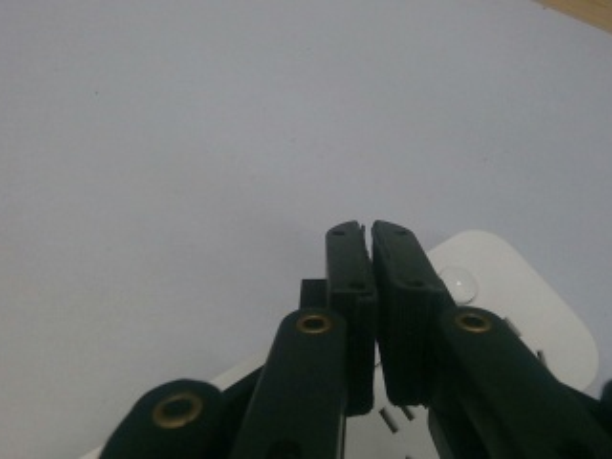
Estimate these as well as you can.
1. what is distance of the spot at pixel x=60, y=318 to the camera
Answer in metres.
About 0.162 metres from the camera.
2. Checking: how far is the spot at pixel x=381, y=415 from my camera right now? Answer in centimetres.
It's 10.1 centimetres away.
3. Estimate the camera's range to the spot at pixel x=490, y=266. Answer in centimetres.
Maybe 15.1 centimetres.
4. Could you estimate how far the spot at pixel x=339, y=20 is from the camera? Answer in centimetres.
Close to 27.4 centimetres.
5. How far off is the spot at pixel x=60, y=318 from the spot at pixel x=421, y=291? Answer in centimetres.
About 14.7 centimetres, straight-line.
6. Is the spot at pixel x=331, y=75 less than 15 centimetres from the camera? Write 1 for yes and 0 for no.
0
